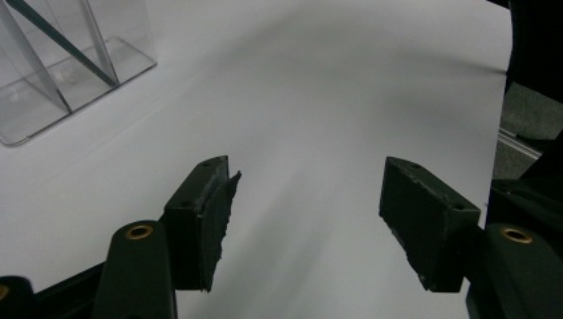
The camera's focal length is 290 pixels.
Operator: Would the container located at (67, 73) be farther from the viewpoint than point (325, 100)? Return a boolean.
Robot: False
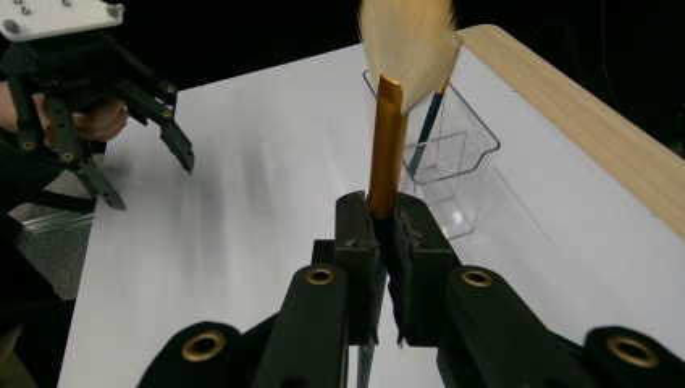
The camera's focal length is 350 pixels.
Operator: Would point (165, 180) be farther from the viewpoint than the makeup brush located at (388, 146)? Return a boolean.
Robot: True
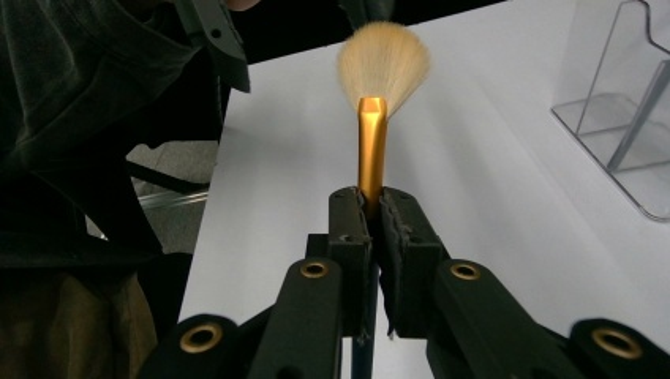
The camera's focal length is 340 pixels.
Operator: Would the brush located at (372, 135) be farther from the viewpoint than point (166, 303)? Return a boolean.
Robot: False
